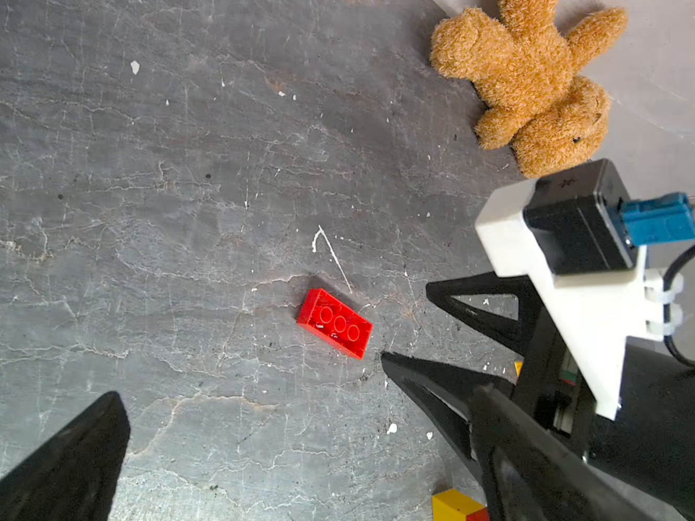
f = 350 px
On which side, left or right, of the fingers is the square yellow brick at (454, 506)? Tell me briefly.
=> Hmm, right.
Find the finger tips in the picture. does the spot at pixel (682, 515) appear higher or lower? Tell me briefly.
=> In the picture, the spot at pixel (682, 515) appears lower than the finger tips.
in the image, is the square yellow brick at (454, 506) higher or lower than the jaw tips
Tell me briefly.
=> The square yellow brick at (454, 506) is lower in the image.
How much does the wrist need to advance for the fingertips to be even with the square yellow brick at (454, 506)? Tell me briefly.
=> Around 4.7 inches to go.
